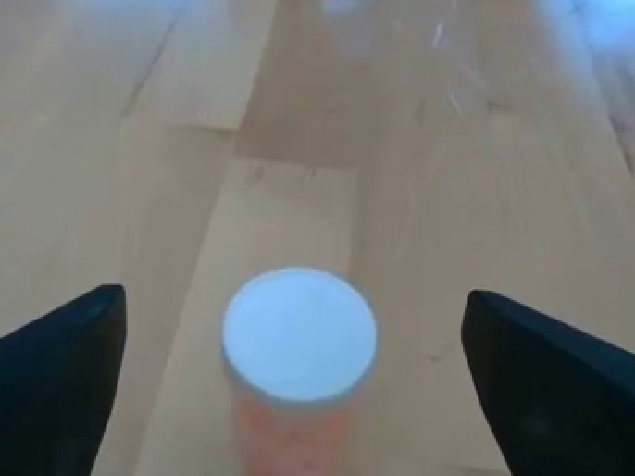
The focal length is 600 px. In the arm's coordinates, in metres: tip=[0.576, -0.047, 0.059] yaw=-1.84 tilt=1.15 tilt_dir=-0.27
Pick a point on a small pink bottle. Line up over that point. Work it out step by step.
Small pink bottle: pixel (291, 380)
Spot straight below the gripper: (298, 318)
Gap right in the image ≈ -0.002 m
Gap up in the image ≈ -0.014 m
Image right, in the arm's axes = (cos(yaw), sin(yaw)) = (cos(-1.84), sin(-1.84)) = (-0.266, -0.964)
Image up, in the arm's axes = (-sin(yaw), cos(yaw)) = (0.964, -0.266)
Move = gap right × image right + gap up × image up = -0.002 × (-0.266, -0.964) + (-0.014) × (0.964, -0.266) = (-0.013, 0.006) m
Goal = tip + move = (0.576, -0.047) + (-0.013, 0.006) = (0.563, -0.041) m
Distance to move = √((-0.013)² + 0.006²) = 0.014 m
Lined up already (within 0.02 m)? 0.014 < 0.02, so yes
